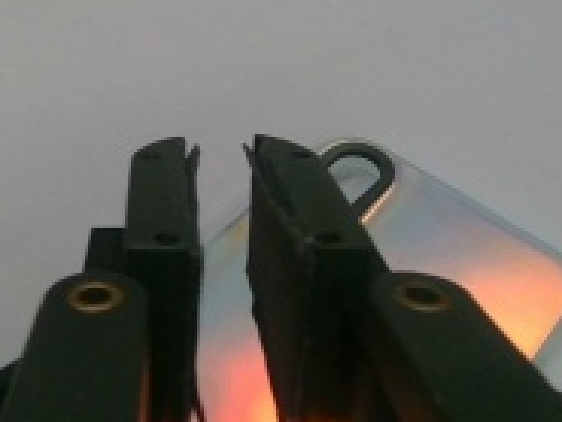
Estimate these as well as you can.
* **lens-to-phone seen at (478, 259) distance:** 18.7 cm
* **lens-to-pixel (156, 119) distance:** 20.5 cm
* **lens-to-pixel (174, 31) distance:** 23.0 cm
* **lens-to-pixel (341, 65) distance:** 22.6 cm
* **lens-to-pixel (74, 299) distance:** 7.0 cm
